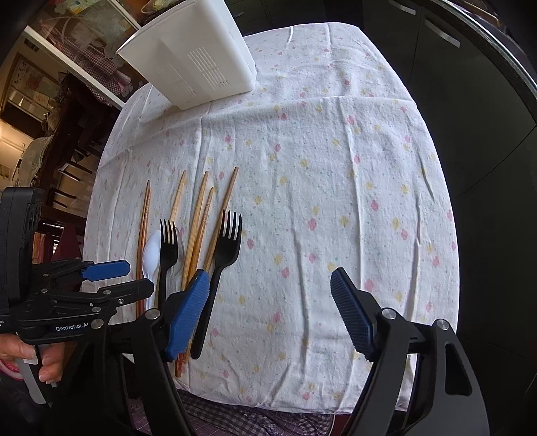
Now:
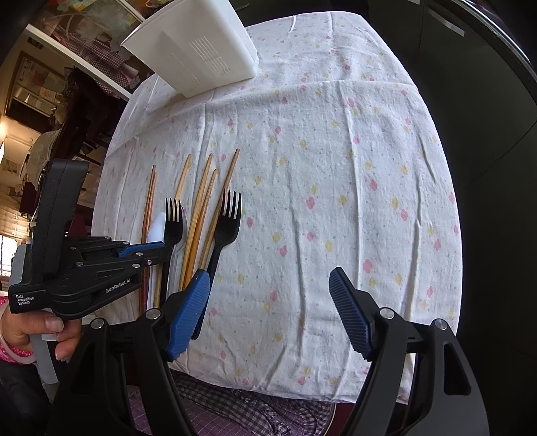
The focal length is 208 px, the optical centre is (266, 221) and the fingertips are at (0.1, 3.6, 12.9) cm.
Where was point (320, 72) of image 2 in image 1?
[319, 87]
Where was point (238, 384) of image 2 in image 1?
[242, 401]
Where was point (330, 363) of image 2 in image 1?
[334, 378]
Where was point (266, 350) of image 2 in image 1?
[269, 368]
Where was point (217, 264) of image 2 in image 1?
[218, 285]
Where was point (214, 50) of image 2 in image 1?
[212, 62]
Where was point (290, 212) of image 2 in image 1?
[291, 233]
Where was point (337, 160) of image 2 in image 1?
[339, 180]
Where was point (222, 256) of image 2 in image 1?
[222, 277]
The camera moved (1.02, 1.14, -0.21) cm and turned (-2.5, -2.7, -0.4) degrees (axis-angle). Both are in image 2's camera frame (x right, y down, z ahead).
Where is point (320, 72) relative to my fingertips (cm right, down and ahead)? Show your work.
Same point in image 1: (319, 87)
Lens distortion: too large to triangulate
Depth by eye ≈ 20.7 cm
Right of the camera ≈ 6.8 cm
Down from the camera ≈ -19.0 cm
From the fingertips = (right, down, depth) - fingertips = (6.8, -19.0, 20.7) - (0.1, 3.6, 12.9) = (6.7, -22.6, 7.8) cm
Between the fingers? no
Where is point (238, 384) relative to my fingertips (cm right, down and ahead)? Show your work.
Same point in image 1: (242, 401)
Lens distortion: large, but it mostly cancels out here
Without the rotation = (242, 401) rotated by (2.5, 2.7, 0.4) degrees = (251, 385)
Parallax in x = 251 - 238 = 13 px
Pixels from centre = 251 - 266 = -15 px
Depth = (focal length · move right - pixels from centre · move ahead) / parallax = (208 · 1.02 - (-15) · (-0.21)) / 13 = (212.16 - 3.15) / 13 = 209.01 / 13 = 16.1 cm
Right of the camera ≈ -2.8 cm
Down from the camera ≈ 16.5 cm
From the fingertips = (right, down, depth) - fingertips = (-2.8, 16.5, 16.1) - (0.1, 3.6, 12.9) = (-2.9, 12.9, 3.2) cm
Between the fingers? no
